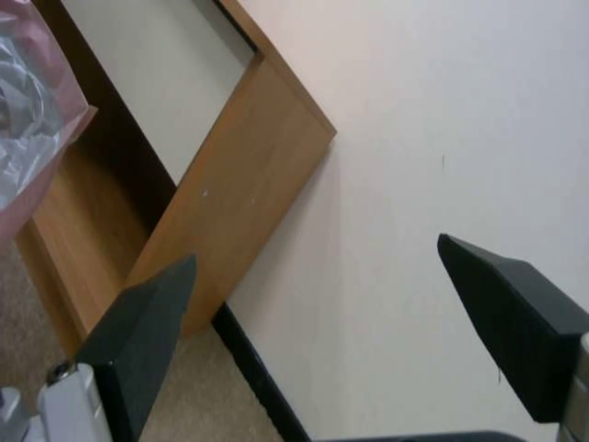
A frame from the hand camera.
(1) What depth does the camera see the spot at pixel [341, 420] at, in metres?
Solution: 0.639 m.
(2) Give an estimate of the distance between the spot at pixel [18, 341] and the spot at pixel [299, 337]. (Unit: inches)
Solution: 18.9 in.
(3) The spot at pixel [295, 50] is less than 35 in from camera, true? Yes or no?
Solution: Yes.
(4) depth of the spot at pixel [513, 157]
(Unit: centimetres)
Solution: 52.1 cm.
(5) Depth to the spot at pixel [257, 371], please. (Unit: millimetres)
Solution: 708 mm.
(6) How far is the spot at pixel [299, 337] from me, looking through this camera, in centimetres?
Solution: 67.0 cm.
